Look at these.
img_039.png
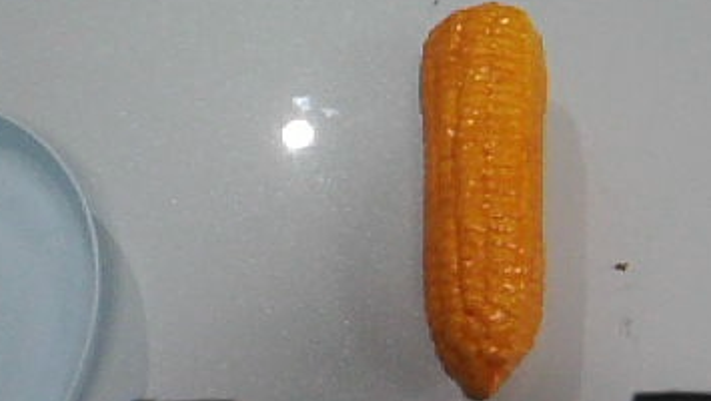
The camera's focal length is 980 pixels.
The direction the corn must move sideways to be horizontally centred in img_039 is left.
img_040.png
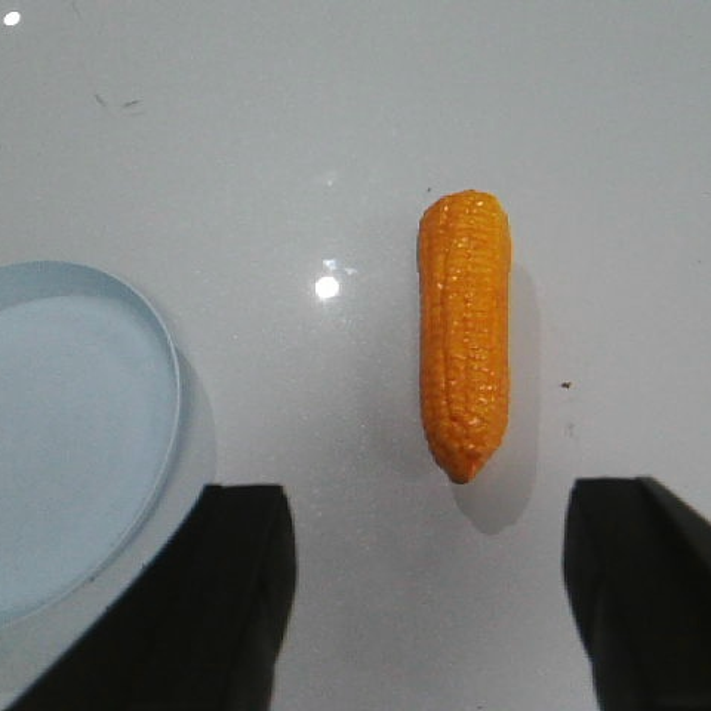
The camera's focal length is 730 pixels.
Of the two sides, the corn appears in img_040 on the right.
